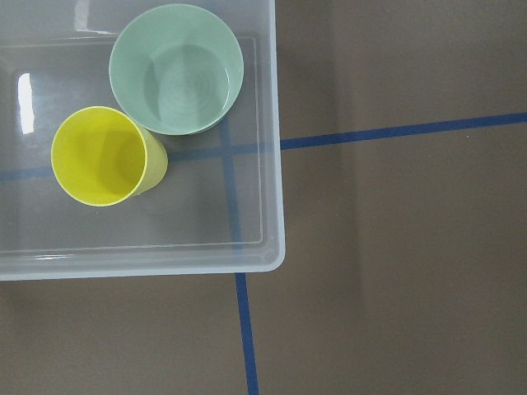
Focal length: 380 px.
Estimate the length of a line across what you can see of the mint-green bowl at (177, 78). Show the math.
Actual span ≈ 12.1 cm
Edge pixels: (109, 69), (243, 69)
Span in pixels = 243 - 109 = 134 px
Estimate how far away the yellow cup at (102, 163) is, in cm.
33.3
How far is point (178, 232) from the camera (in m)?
0.377
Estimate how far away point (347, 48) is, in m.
0.389
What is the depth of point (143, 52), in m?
0.379
